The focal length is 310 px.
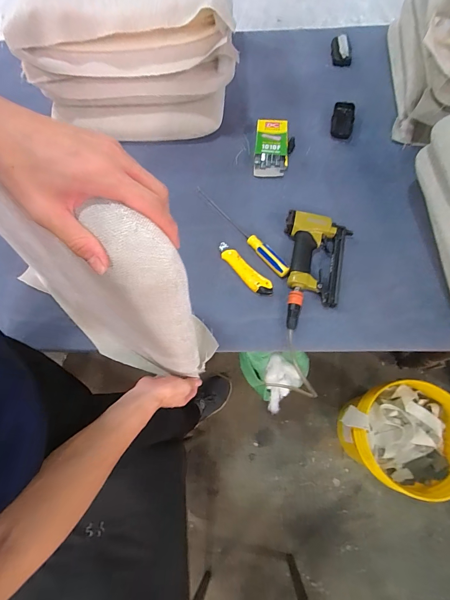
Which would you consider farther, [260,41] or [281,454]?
[281,454]

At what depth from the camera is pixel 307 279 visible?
61.5 cm

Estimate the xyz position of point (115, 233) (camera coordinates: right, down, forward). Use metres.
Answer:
(-0.091, -0.055, 0.253)

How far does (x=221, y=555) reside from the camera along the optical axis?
1152 mm

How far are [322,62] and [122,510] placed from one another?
4.496 ft

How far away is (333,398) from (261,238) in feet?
3.002

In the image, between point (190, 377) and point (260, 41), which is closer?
point (190, 377)

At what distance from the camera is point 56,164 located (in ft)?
0.766

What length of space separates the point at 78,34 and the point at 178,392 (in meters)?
0.742

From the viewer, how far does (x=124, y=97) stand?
72.4 centimetres

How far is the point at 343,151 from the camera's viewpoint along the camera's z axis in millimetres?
778

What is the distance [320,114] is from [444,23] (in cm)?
28.8

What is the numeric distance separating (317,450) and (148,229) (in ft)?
4.132

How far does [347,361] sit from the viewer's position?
137.9cm

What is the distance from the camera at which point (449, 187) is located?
52.9 centimetres

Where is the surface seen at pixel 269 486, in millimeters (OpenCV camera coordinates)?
(176, 736, 1208)

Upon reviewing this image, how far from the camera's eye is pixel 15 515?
30.7 centimetres

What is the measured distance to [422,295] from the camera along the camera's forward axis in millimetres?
616

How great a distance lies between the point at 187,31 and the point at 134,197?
0.602 m

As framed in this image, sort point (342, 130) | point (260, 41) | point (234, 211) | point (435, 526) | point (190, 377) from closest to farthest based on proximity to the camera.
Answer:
point (190, 377)
point (234, 211)
point (342, 130)
point (260, 41)
point (435, 526)

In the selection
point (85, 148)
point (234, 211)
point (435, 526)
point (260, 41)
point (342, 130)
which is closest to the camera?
point (85, 148)

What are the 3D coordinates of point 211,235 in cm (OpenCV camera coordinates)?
(-3.0, -14.5, 68.8)

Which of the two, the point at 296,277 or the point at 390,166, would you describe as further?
the point at 390,166
